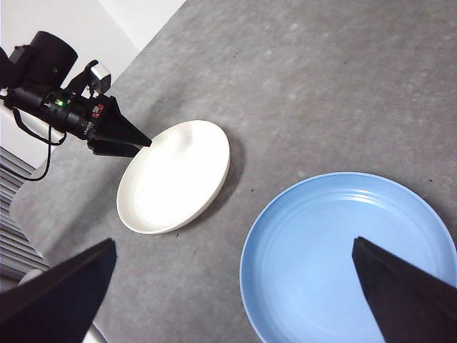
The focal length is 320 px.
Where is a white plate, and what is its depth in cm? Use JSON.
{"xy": [175, 176], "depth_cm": 50.7}
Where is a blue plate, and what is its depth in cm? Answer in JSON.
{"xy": [302, 294], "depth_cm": 32.2}
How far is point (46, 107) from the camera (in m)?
0.401
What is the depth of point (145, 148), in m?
0.545
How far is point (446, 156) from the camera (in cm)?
33.7
